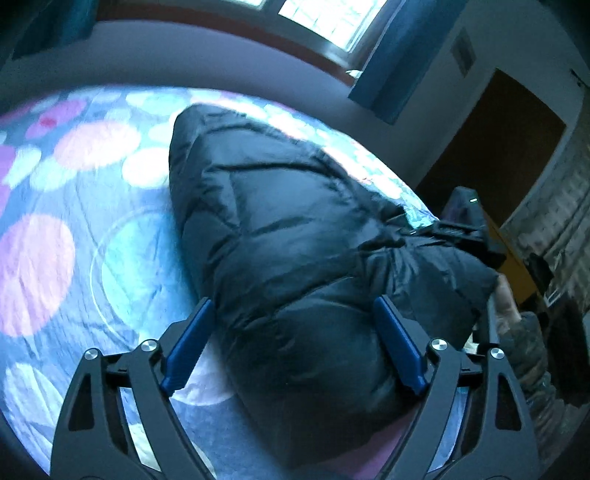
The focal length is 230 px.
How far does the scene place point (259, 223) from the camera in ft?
0.45

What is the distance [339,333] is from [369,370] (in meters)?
0.02

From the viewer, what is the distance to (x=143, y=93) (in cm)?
35.4

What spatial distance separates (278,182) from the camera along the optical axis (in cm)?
16.4

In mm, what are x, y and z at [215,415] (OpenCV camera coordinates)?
(-52, 116, 112)

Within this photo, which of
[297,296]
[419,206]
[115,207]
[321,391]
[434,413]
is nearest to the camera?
[434,413]

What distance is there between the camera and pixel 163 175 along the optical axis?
0.25 m

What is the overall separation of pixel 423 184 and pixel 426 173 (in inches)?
4.79

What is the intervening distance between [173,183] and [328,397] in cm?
20.3

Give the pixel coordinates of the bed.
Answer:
[74, 236]

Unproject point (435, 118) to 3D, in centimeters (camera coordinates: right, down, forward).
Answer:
(115.0, -98.9, 140.0)

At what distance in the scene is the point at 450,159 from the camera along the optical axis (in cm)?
170.9

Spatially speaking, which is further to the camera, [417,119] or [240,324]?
[417,119]

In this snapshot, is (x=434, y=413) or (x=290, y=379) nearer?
(x=434, y=413)

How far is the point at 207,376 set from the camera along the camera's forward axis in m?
0.13

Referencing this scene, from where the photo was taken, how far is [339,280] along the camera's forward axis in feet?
0.39

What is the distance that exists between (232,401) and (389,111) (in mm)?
1157

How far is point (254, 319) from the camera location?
109mm
